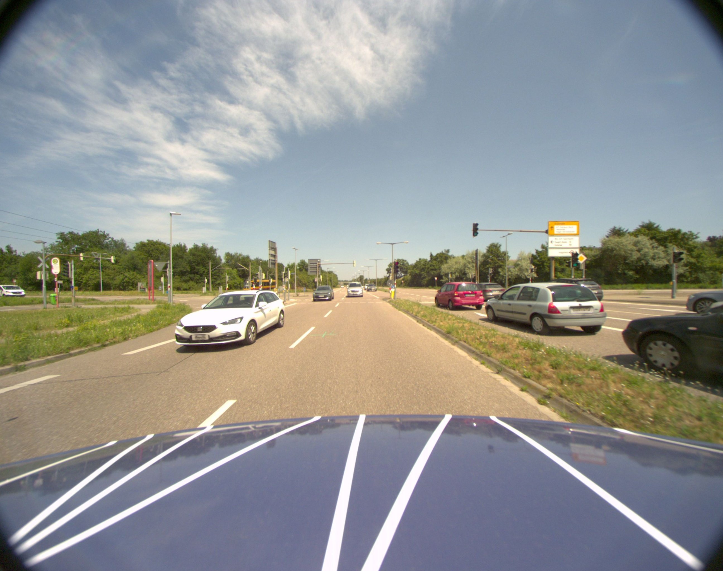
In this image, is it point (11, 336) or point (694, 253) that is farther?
point (694, 253)

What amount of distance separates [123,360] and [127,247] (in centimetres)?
9527

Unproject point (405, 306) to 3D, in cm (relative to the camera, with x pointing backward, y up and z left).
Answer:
(-1502, -109, -250)

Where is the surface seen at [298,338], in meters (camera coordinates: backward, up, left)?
(-8.16, -1.60, 2.07)

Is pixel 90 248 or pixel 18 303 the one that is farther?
pixel 90 248

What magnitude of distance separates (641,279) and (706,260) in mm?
8009

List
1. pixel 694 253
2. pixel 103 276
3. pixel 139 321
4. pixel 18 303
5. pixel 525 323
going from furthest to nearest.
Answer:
pixel 103 276 > pixel 694 253 > pixel 18 303 > pixel 139 321 > pixel 525 323

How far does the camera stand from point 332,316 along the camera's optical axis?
13608 millimetres

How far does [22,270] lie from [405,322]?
332ft

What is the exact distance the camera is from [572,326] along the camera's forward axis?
251 inches

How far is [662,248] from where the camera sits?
40.0 m

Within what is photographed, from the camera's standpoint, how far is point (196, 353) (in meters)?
6.66

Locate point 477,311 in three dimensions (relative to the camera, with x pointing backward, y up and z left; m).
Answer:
(-13.27, -1.21, -5.98)

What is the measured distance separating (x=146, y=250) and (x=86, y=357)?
272 feet

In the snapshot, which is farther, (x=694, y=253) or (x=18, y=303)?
(x=694, y=253)

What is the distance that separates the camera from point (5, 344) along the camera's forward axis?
637 centimetres

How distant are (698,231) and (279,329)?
208 feet

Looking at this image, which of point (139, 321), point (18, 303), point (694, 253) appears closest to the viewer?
point (139, 321)

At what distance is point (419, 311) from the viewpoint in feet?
39.2

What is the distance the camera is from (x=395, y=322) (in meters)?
10.6

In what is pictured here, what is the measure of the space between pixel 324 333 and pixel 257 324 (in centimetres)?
230

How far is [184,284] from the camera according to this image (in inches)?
2538

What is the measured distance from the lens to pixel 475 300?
42.8ft
